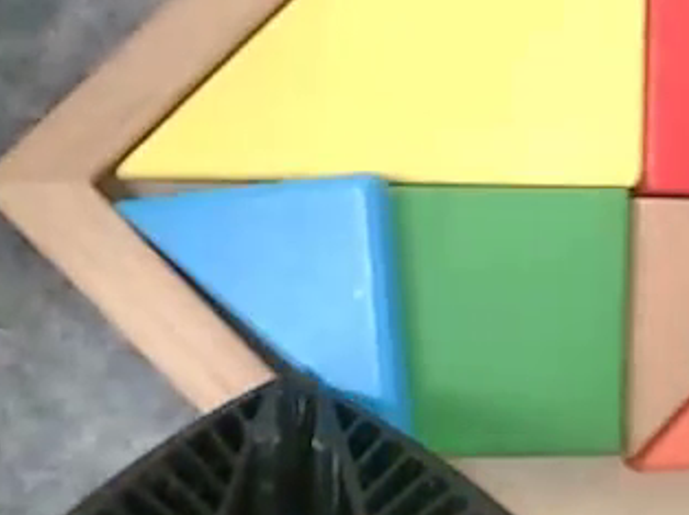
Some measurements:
(1) Camera distance of pixel (x=558, y=481)? [cm] Round it.
Solution: About 14 centimeters
(2) Pixel (x=288, y=415) is how far from the camera? [cm] Round it.
Solution: About 12 centimeters
(3) what depth is pixel (x=314, y=345) at
[cm] Round it.
Solution: About 13 centimeters
(4) what depth is pixel (x=325, y=38) at
[cm] Round it.
Solution: About 13 centimeters
